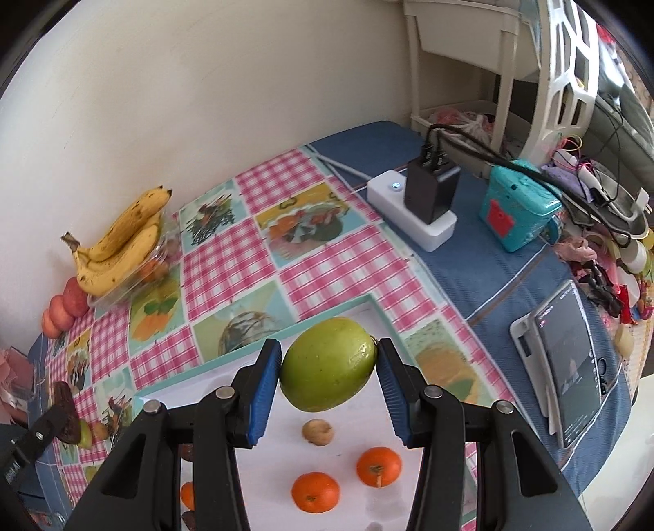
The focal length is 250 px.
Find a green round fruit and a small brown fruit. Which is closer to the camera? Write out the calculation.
Green round fruit: pixel (327, 369), depth ≈ 9.6 cm
Small brown fruit: pixel (318, 431), depth ≈ 17.5 cm
Comparison: 9.6 < 17.5
Closer: green round fruit
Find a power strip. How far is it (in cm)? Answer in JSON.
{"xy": [435, 233], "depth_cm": 24.4}
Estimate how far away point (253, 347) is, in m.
0.217
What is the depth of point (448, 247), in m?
0.262
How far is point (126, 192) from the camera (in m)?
0.317
